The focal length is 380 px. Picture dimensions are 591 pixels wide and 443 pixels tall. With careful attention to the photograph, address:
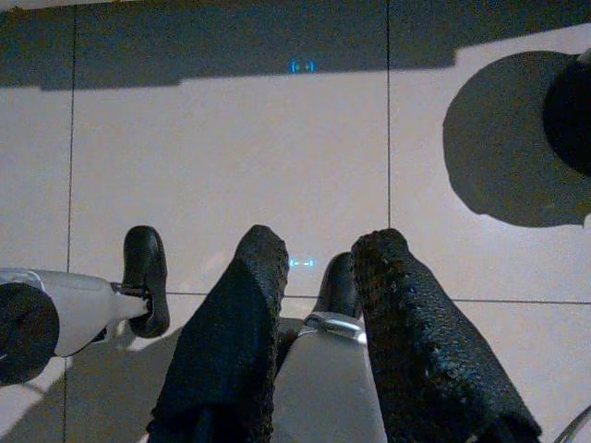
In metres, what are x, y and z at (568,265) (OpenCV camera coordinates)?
(0.426, 0.077, 0.572)

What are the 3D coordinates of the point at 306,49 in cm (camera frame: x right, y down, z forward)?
(1.9, -28.8, 63.6)

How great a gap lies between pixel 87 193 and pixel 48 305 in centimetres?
38.4

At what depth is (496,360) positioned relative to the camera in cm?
6.1

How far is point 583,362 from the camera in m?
0.562

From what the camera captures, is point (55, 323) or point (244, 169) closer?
point (55, 323)

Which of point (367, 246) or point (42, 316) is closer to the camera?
point (367, 246)

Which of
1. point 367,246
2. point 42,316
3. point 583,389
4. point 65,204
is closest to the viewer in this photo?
point 367,246

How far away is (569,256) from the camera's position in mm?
574

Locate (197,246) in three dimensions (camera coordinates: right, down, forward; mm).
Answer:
(-169, 53, 638)

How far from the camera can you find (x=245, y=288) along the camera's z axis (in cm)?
7.1

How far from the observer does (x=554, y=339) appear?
22.36 inches

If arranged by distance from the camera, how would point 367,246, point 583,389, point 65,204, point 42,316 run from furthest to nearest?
point 65,204
point 583,389
point 42,316
point 367,246

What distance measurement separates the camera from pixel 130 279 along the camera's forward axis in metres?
0.616

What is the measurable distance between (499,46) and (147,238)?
0.660m

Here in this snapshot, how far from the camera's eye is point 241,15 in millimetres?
649

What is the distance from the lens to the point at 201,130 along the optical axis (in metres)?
0.650

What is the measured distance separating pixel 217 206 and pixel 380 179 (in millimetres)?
280

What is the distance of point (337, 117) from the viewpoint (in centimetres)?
62.3

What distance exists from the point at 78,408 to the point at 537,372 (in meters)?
0.763

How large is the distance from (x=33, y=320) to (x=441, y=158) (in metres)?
0.574

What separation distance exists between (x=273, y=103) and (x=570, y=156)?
1.566 feet

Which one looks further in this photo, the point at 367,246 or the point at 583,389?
the point at 583,389
